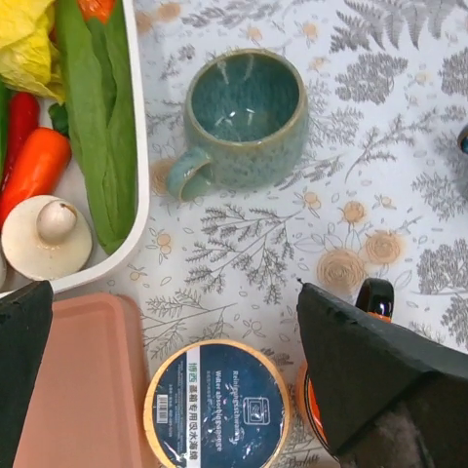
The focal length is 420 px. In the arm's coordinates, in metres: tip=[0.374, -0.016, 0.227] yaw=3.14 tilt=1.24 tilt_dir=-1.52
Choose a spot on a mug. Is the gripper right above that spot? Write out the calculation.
Mug: at (246, 102)
Going straight down, the gripper lands at: (214, 347)
Gap right in the image ≈ 0.038 m
Gap up in the image ≈ 0.228 m
Image right, in the arm's axes = (cos(yaw), sin(yaw)) = (cos(3.14), sin(3.14)) = (-1.000, 0.002)
Image up, in the arm's axes = (-sin(yaw), cos(yaw)) = (-0.002, -1.000)
Move = gap right * image right + gap up * image up = 0.038 * (-1.000, 0.002) + 0.228 * (-0.002, -1.000) = (-0.038, -0.228) m
New position = tip + move = (0.374, -0.016) + (-0.038, -0.228) = (0.336, -0.244) m
Length of the move = sqrt((-0.038)^2 + (-0.228)^2) = 0.231 m
Lined up (within 0.02 m)? 0.231 >= 0.02, so no
